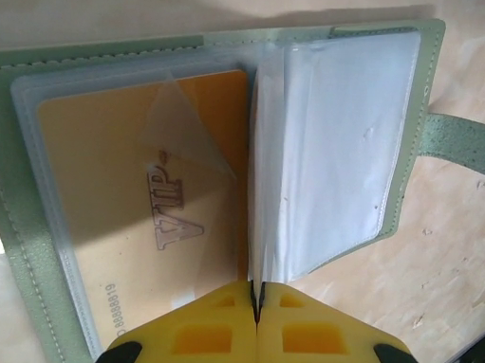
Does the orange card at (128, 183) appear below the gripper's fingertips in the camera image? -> No.
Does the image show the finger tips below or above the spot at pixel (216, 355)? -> Above.
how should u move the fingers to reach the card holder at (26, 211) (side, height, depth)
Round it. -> Left 2 in, up 1 in, forward 0 in.
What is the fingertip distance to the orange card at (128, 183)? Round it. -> 2 in.
